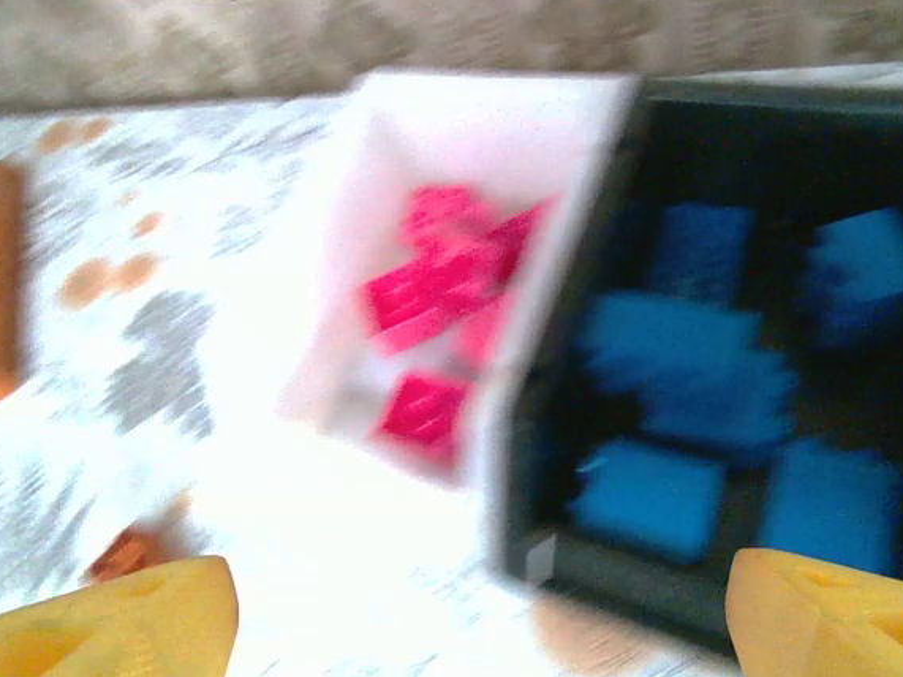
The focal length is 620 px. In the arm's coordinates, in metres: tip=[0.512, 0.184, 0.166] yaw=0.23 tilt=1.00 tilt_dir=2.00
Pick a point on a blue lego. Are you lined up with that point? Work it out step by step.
Blue lego: at (653, 499)
Going straight down, the gripper lands at: (604, 652)
Gap right in the image ≈ 0.025 m
Gap up in the image ≈ 0.042 m
Image right, in the arm's axes = (cos(yaw), sin(yaw)) = (cos(0.23), sin(0.23)) = (0.974, 0.228)
Image up, in the arm's axes = (-sin(yaw), cos(yaw)) = (-0.228, 0.974)
Move = gap right × image right + gap up × image up = 0.025 × (0.974, 0.228) + 0.042 × (-0.228, 0.974) = (0.015, 0.047) m
New position = tip + move = (0.512, 0.184) + (0.015, 0.047) = (0.527, 0.231) m
Length of the move = √(0.015² + 0.047²) = 0.049 m
Lined up (within 0.02 m)? 0.049 ≥ 0.02, so no
